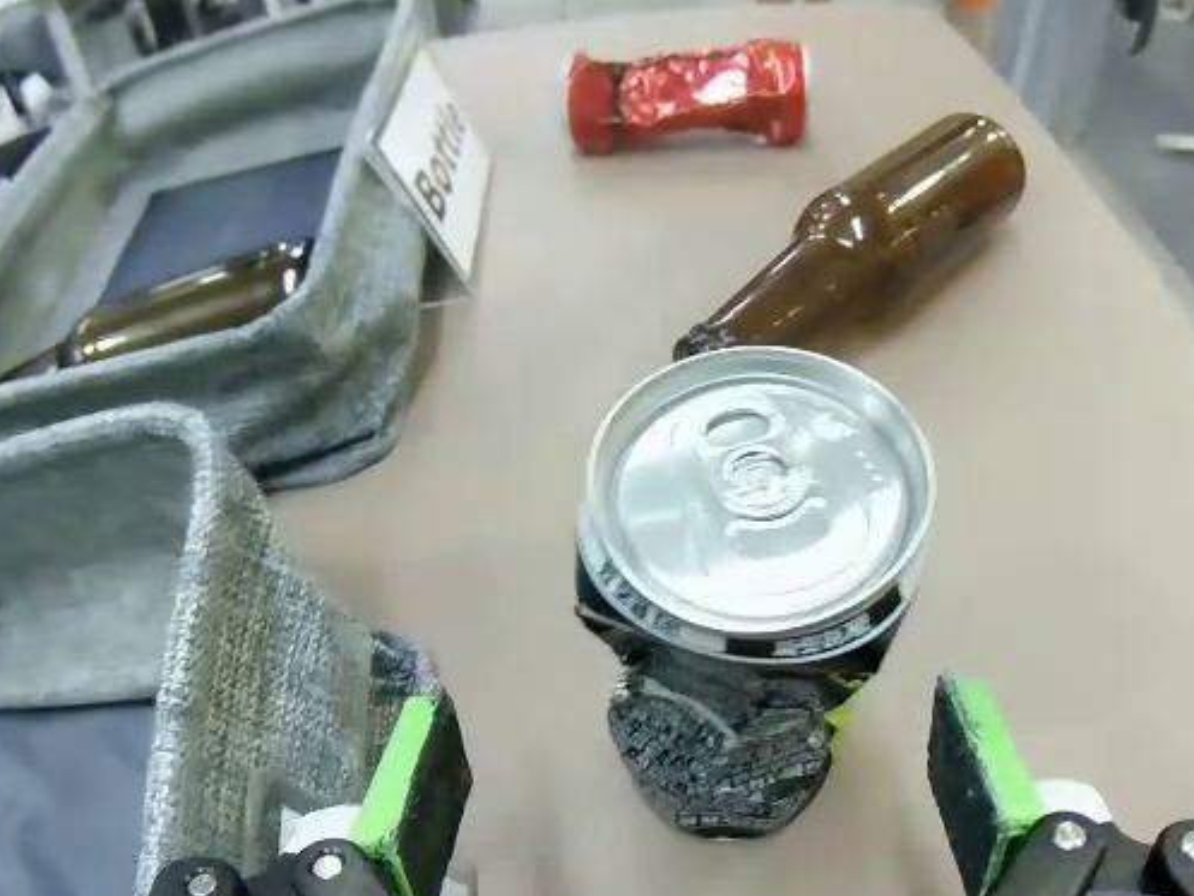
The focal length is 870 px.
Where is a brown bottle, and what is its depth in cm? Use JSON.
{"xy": [897, 227], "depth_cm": 31.5}
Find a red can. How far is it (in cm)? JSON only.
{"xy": [748, 87], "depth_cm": 41.0}
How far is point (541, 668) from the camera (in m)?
0.255
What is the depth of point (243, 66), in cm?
42.6
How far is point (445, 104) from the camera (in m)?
0.401
